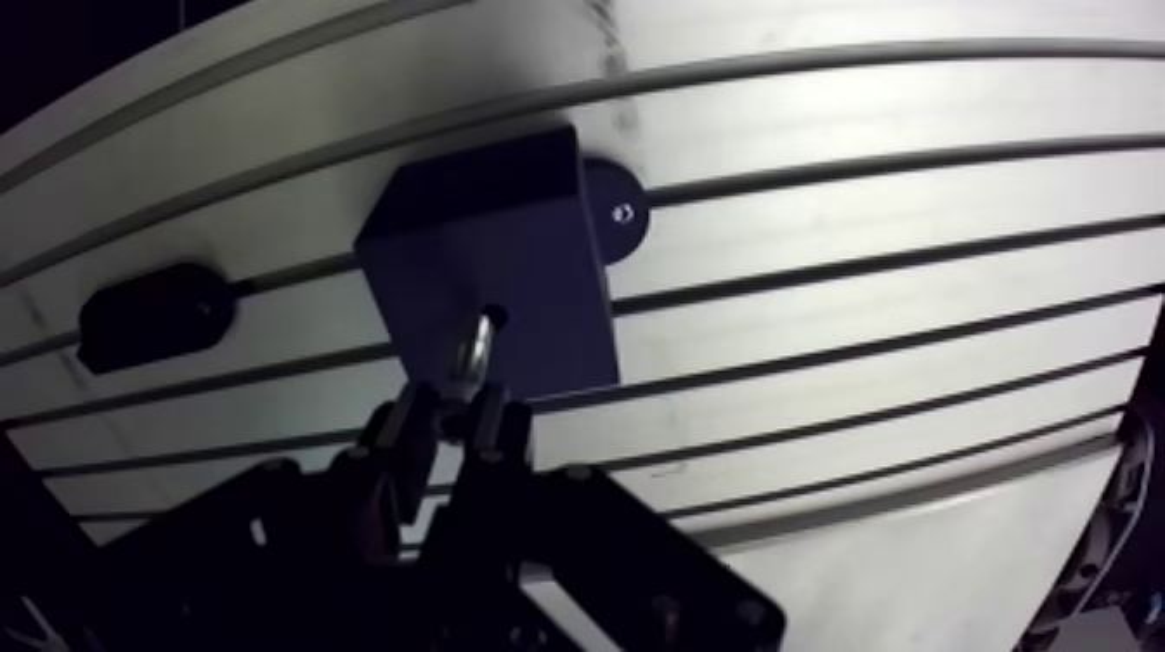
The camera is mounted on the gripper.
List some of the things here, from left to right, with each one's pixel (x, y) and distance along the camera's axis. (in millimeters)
- black plastic part: [179, 309], 282 mm
- dark purple box: [507, 224], 201 mm
- black plastic part: [619, 205], 260 mm

